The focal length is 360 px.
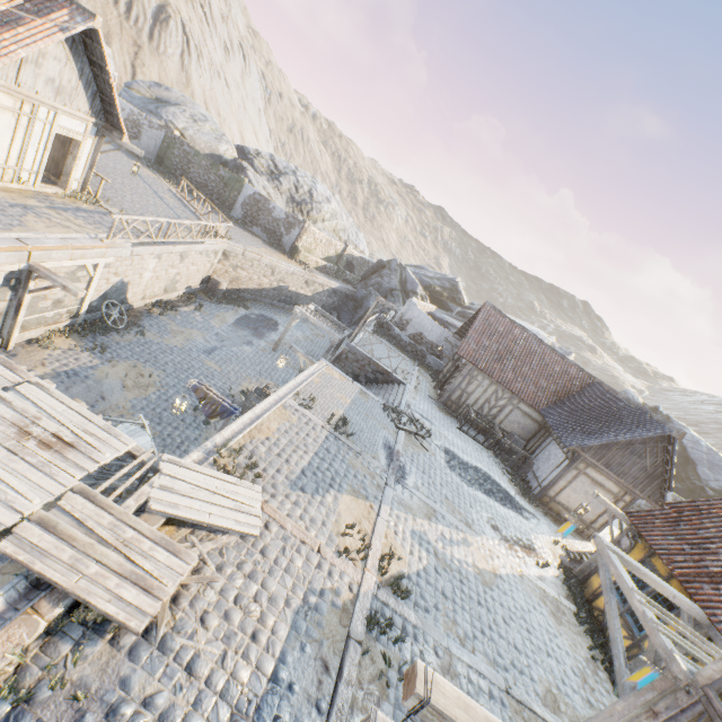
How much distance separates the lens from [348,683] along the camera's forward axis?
17.8 ft

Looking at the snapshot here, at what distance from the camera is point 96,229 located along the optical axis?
13367 mm

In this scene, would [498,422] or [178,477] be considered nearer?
[178,477]

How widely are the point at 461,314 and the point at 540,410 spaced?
71.5ft

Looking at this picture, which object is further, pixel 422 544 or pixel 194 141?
pixel 194 141

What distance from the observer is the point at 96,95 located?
42.4ft

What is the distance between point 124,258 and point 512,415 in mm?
19665

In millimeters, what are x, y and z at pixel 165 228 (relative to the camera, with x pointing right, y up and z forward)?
(-9751, 6604, 17984)

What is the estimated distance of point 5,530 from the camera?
176 inches

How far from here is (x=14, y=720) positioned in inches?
137

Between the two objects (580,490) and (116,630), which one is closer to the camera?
(116,630)

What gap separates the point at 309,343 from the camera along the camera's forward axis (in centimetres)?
2616

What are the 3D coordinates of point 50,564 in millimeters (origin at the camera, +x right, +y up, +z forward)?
(-3787, -2481, 4398)

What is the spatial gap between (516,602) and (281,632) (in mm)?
6993

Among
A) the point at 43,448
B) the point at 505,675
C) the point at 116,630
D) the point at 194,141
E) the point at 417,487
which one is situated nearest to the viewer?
the point at 116,630

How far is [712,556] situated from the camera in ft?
31.3

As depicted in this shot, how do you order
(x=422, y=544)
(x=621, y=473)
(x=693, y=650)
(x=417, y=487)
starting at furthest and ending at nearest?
(x=621, y=473)
(x=417, y=487)
(x=422, y=544)
(x=693, y=650)

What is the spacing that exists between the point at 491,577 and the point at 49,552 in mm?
9788

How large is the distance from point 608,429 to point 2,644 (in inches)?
731

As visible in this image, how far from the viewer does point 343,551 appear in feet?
24.0

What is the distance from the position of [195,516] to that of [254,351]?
14.8 meters

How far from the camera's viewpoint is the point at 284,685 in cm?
500

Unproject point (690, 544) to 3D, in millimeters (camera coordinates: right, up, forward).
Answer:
(9205, -5114, 10070)
